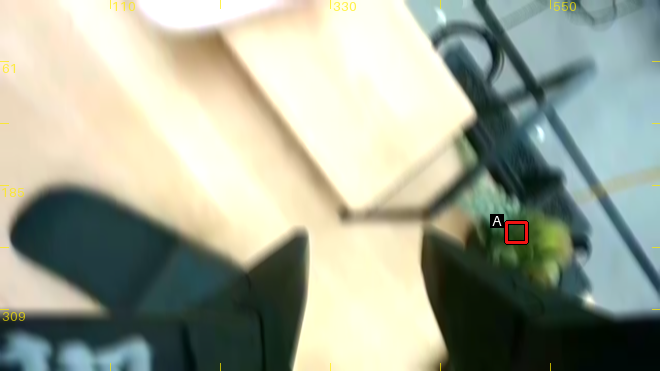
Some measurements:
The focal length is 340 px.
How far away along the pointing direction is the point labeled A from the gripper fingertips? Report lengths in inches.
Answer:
8.9
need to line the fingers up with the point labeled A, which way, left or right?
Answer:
right
